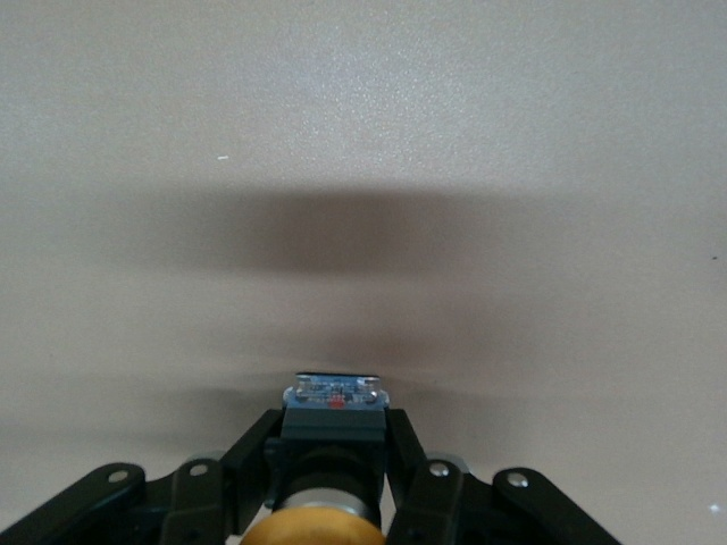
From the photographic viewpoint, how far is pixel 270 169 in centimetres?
15.2

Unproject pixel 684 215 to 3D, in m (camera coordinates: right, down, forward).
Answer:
(0.112, -0.021, 0.153)

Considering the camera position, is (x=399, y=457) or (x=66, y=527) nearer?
(x=66, y=527)

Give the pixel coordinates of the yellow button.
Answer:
(314, 529)

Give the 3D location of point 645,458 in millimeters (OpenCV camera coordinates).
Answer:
(113, 74, 175)

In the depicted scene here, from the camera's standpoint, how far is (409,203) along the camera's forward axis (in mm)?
154

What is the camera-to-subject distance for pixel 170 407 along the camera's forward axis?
0.174m

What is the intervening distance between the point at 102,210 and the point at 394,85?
11.2 cm

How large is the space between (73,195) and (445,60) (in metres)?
0.138

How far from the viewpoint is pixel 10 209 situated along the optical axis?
0.157 metres

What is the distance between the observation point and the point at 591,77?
0.144 metres

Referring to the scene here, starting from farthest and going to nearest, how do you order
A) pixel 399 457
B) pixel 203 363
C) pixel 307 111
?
pixel 203 363 > pixel 307 111 > pixel 399 457

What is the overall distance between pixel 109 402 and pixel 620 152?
213 millimetres

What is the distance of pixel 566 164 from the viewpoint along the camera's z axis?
15.0 cm

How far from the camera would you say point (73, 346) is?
0.555ft

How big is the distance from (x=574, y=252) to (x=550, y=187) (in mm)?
25

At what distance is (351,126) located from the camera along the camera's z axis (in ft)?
0.488

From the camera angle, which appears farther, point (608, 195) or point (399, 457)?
point (608, 195)
